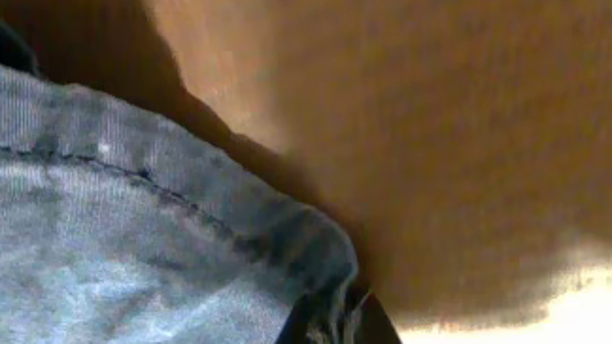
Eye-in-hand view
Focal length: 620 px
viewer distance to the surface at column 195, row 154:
3.9 inches.
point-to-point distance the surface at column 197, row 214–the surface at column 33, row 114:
1.3 inches.
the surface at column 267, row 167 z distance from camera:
3.9 inches.
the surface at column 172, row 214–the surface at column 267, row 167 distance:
0.7 inches.
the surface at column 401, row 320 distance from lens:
4.0 inches.
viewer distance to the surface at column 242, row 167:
3.9 inches.
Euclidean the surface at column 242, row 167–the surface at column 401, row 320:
1.4 inches.
